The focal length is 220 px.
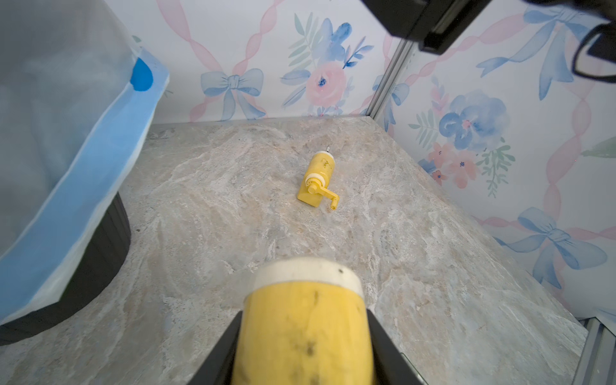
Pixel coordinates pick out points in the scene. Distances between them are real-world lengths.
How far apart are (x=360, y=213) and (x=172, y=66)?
465 mm

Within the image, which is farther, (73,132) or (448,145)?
(448,145)

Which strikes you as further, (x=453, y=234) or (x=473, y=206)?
(x=473, y=206)

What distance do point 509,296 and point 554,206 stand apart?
0.716 ft

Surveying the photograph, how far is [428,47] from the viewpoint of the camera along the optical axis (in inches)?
4.62

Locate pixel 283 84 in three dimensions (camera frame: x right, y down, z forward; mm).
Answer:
(-53, -272, 561)

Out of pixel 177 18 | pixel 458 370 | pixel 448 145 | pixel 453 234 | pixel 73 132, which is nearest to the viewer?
pixel 73 132

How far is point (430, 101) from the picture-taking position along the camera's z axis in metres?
0.639

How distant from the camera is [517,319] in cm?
39.9

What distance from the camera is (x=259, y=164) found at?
0.461m

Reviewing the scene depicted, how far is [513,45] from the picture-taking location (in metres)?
0.470

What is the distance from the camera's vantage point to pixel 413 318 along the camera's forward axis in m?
0.344

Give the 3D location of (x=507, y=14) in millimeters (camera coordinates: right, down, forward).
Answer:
(444, -369, 469)

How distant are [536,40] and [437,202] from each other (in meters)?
0.361

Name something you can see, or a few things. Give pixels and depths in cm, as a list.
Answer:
- sharpener (302,333): 6.2 cm

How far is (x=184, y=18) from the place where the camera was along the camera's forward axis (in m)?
0.380

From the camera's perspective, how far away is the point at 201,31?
40.4 cm

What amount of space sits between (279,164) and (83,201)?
13.97 inches
